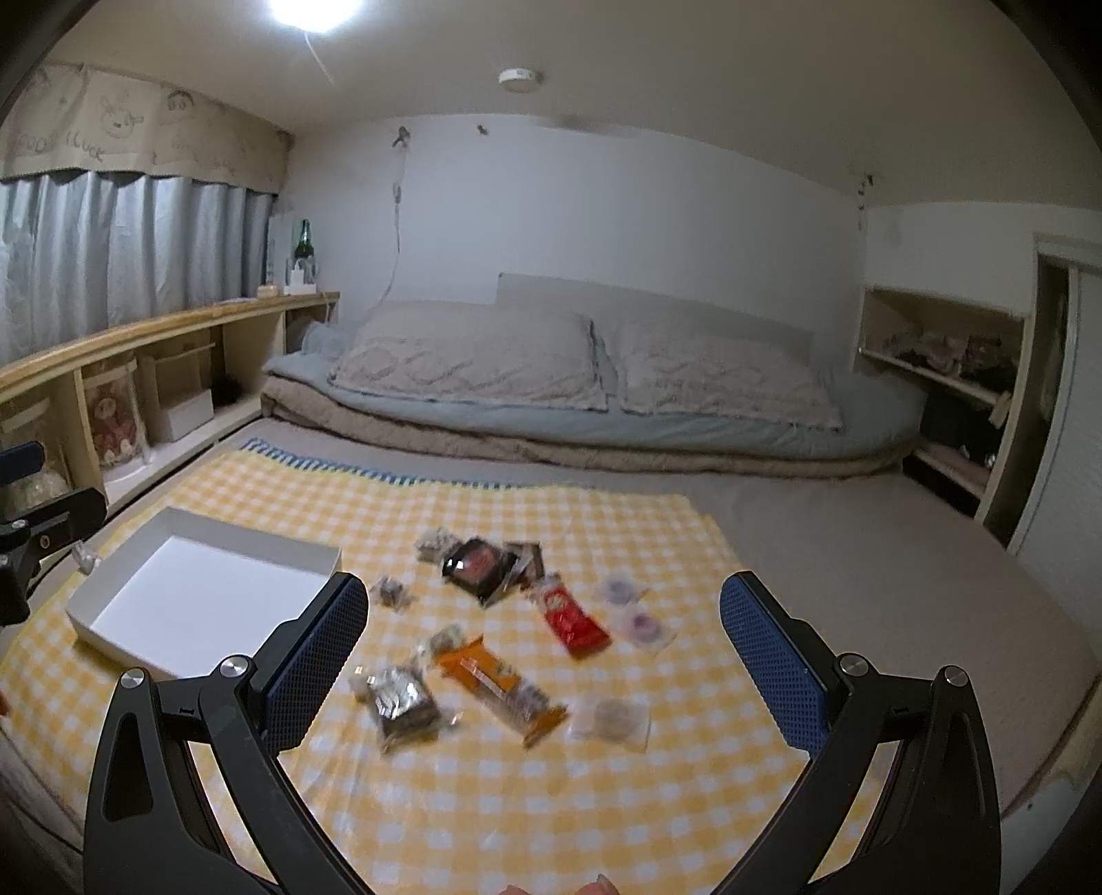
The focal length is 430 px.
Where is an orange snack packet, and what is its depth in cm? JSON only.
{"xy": [491, 679], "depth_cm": 36.7}
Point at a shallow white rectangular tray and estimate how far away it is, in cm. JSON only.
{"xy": [193, 591], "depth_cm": 39.0}
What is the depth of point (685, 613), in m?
0.510
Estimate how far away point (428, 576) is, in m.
0.545
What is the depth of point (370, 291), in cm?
127.5
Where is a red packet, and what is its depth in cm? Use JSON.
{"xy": [583, 638], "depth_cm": 44.5}
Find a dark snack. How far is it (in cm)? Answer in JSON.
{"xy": [480, 566], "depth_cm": 53.3}
